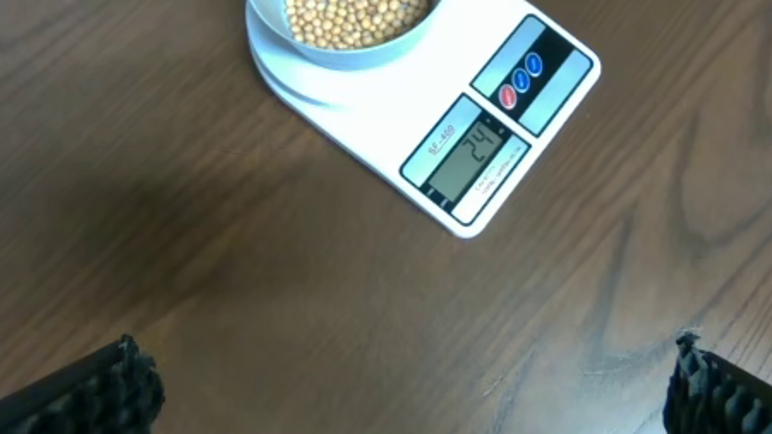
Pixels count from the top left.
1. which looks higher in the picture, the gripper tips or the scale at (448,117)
In the picture, the scale at (448,117) appears higher than the gripper tips.
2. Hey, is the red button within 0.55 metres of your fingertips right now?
yes
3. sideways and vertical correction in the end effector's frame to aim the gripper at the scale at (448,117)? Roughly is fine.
You'd move 0.02 metres right and 0.04 metres down.
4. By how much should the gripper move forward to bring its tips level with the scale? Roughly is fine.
Something like 0.26 metres.
